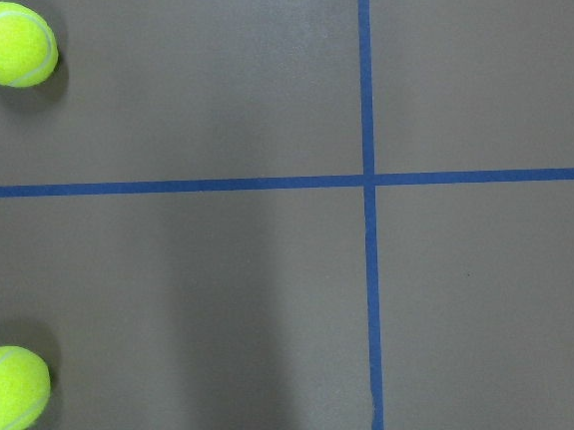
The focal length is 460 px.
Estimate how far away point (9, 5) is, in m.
0.366
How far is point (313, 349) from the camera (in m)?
0.398
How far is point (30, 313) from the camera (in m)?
0.408
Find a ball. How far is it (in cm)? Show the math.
Pixel: (14, 41)
Edges: (15, 3), (15, 86)
Span in the image = 86 - 3 = 83 px
Actual span ≈ 6.5 cm
Depth = focal length * actual span / span in the image = 460 * 6.5 / 83 = 36.0 cm
